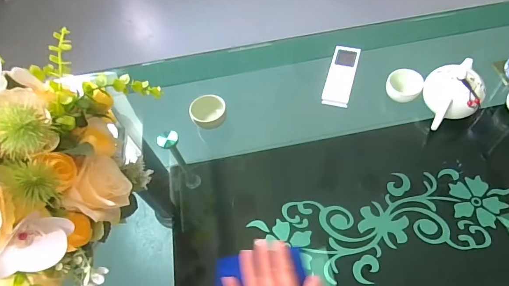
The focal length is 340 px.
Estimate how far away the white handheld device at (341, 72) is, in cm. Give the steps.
Edges: (347, 46), (332, 106)
Real size ≈ 10.6 cm
Apparent size = √((347 − 332)² + (106 − 46)²) = 62 px
Distance from the camera = focal length × real size / apparent size = 340 × 10.6 / 62 = 58.1 cm
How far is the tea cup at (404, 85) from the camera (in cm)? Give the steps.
Edges: (385, 85), (423, 85)
Real size ≈ 6.4 cm
Apparent size = 423 − 385 = 38 px
Distance from the camera = focal length × real size / apparent size = 340 × 6.4 / 38 = 57.3 cm
